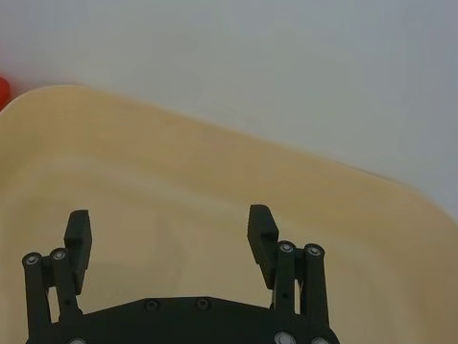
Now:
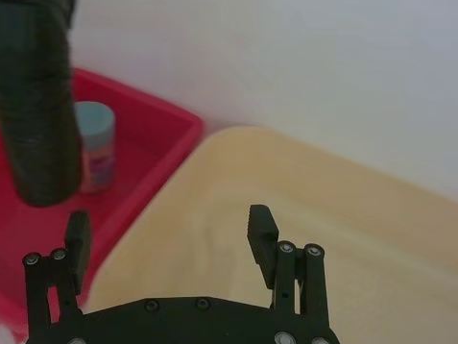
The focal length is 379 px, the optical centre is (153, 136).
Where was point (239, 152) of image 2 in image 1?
[59, 116]
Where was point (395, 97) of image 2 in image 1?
[214, 39]
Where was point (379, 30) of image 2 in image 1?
out of view
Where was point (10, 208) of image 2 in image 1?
out of view
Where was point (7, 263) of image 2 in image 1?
out of view
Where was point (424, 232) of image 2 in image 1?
[252, 179]
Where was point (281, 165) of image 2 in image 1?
[108, 127]
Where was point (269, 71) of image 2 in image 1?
[80, 14]
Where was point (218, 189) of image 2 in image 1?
[40, 164]
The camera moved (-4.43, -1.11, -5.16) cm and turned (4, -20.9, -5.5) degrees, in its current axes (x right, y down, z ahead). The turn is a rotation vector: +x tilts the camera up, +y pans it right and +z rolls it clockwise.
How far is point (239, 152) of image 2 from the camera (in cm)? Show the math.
Same point in image 1: (59, 116)
Lens distortion: small
Without the rotation = (59, 116) rotated by (-4, 20.9, 5.5) degrees = (200, 141)
Parallax in x = 200 - 239 = -39 px
Pixels from centre = 200 - 153 = 47 px
Depth = (focal length × move right - pixels from centre × move ahead) / parallax = (379 × (-4.43) - 47 × (-5.16)) / (-39) = (-1678.97 - (-242.52)) / (-39) = -1436.45 / (-39) = 36.8 cm
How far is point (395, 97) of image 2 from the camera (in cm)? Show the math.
Same point in image 1: (214, 39)
Lens distortion: small
Without the rotation = (214, 39) rotated by (-4, 20.9, 5.5) degrees = (379, 69)
Parallax in y = 69 - 97 = -28 px
Pixels from centre = 69 - 136 = -67 px
Depth = (focal length × move down - pixels from centre × move ahead) / parallax = (379 × (-1.11) - (-67) × (-5.16)) / (-28) = (-420.69 - 345.72) / (-28) = -766.41 / (-28) = 27.4 cm
